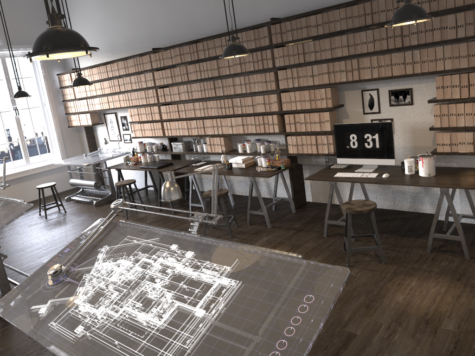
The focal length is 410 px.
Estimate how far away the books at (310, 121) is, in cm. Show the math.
Edge pixels: (308, 113), (310, 131)
Real size ≈ 22.5 cm
Size in pixels = √((310 - 308)² + (131 - 113)²) = 18 px
Distance = focal length · real size / size in pixels = 410 · 22.5 / 18 = 512.5 cm
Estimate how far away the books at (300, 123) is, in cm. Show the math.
Edge pixels: (299, 113), (301, 131)
Real size ≈ 22.2 cm
Size in pixels = √((301 - 299)² + (131 - 113)²) = 18 px
Distance = focal length · real size / size in pixels = 410 · 22.2 / 18 = 505.7 cm
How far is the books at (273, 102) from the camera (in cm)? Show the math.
Edge pixels: (273, 94), (275, 111)
Real size ≈ 22.4 cm
Size in pixels = √((275 - 273)² + (111 - 94)²) = 17 px
Distance = focal length · real size / size in pixels = 410 · 22.4 / 17 = 540.2 cm
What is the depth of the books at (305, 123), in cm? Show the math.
Edge pixels: (304, 113), (305, 131)
Real size ≈ 22.2 cm
Size in pixels = √((305 - 304)² + (131 - 113)²) = 18 px
Distance = focal length · real size / size in pixels = 410 · 22.2 / 18 = 505.7 cm
